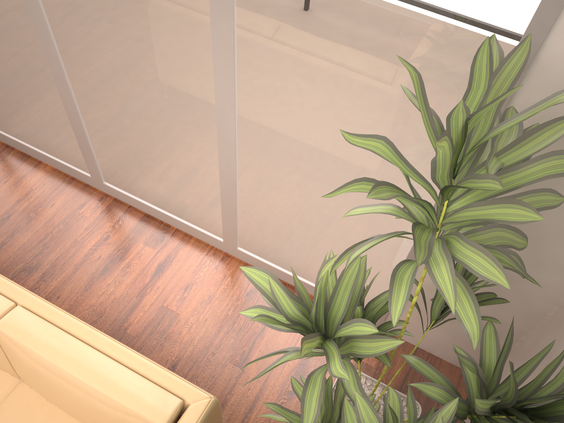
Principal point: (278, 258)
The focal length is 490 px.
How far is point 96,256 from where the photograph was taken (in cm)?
303

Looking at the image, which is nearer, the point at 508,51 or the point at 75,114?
the point at 508,51

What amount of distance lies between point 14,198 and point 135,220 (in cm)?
83

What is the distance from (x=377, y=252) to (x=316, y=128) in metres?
0.72

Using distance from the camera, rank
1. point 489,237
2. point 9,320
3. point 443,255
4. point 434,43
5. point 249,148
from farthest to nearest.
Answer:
1. point 249,148
2. point 9,320
3. point 434,43
4. point 489,237
5. point 443,255

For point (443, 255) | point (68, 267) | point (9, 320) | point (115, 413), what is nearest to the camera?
point (443, 255)

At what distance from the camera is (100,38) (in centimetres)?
217

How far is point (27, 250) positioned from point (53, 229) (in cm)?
20

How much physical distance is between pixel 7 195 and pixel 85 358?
1.95 metres

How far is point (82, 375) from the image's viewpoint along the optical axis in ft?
5.87

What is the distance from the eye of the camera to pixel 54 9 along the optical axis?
7.12 feet

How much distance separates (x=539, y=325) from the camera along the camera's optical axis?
219cm

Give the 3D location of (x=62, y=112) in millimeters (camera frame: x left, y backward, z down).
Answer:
(1238, -2788, -841)

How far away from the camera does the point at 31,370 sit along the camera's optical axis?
1897mm

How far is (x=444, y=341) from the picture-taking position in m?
2.66

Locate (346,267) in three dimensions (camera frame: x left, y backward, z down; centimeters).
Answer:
(-18, -133, 2)

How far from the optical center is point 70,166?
3.25 meters

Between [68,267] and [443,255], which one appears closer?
[443,255]

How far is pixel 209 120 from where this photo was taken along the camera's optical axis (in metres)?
2.22

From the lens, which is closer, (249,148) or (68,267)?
(249,148)

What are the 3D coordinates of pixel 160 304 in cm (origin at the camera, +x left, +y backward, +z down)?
(70, -289, 27)

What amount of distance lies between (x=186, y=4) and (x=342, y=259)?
114 centimetres

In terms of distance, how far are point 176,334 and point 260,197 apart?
95cm
